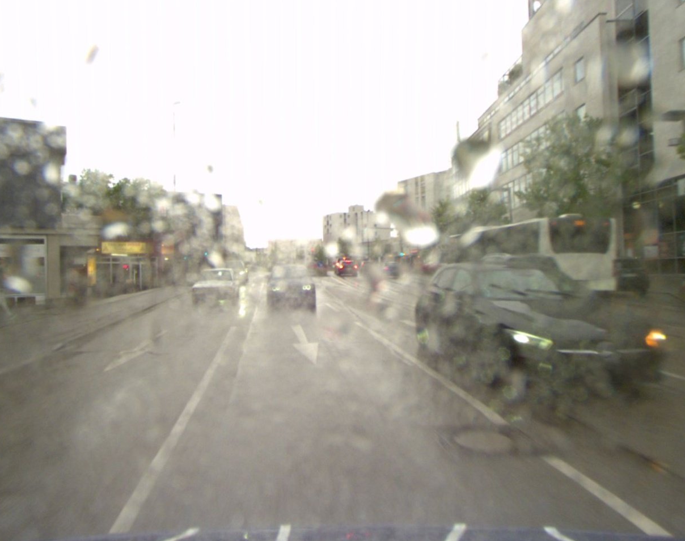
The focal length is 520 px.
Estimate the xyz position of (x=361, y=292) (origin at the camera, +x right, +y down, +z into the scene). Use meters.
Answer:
(0.72, 0.98, 23.31)

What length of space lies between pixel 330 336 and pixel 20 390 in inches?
231

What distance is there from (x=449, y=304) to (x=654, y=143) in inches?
1365

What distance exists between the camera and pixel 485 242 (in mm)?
29155

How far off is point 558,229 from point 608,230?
1.52m

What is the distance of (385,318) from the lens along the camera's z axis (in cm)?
1367

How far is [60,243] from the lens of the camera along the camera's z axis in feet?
71.0

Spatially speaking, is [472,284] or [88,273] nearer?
[472,284]

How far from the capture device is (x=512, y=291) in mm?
7853

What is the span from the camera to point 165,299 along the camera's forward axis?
2188 centimetres

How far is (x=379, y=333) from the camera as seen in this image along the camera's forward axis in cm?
1116

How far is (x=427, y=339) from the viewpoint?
866 cm

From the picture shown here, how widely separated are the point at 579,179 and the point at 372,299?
67.6 feet

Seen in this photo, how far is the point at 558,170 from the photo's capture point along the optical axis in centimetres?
3311

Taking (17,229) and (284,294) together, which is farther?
(17,229)

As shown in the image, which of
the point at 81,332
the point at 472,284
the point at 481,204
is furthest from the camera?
the point at 481,204

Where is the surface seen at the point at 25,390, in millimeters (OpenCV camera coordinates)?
(-4467, 1681, 6798)

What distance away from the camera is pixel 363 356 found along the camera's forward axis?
855cm

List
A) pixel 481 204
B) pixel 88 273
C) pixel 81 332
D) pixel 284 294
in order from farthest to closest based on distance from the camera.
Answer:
1. pixel 481 204
2. pixel 88 273
3. pixel 284 294
4. pixel 81 332

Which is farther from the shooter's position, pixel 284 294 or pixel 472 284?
pixel 284 294

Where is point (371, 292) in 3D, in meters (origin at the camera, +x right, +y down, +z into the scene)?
(1.15, 0.97, 23.39)

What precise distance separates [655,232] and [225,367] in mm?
35186

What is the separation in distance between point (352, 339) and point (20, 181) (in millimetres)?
17864
